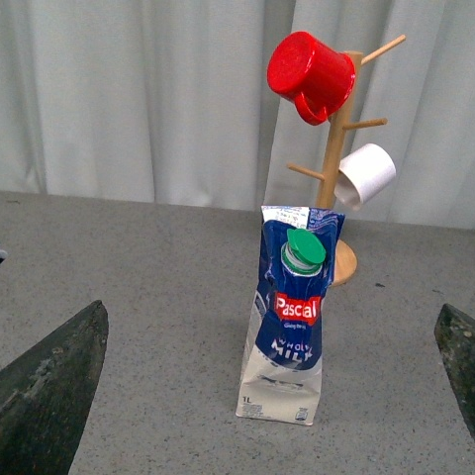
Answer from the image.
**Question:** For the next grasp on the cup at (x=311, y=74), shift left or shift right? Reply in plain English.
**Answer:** The cup at (x=311, y=74)? right.

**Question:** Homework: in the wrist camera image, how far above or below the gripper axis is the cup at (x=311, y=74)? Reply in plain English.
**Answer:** Approximately 0.8in up.

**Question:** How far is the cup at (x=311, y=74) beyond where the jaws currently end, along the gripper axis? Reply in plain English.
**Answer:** 13.7in in the pointing direction.

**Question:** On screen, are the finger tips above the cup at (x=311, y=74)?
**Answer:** No.

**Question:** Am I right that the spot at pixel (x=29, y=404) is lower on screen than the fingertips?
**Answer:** Yes.

